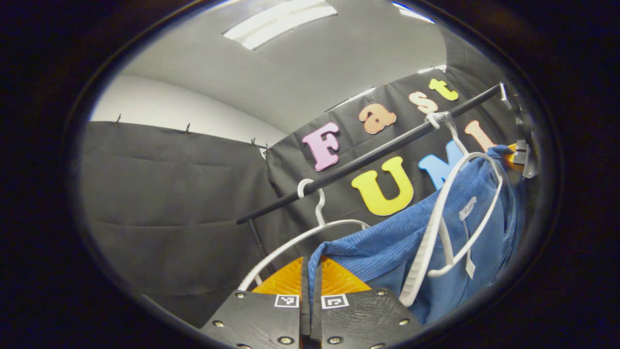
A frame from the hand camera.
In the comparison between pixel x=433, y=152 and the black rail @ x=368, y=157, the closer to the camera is the black rail @ x=368, y=157.
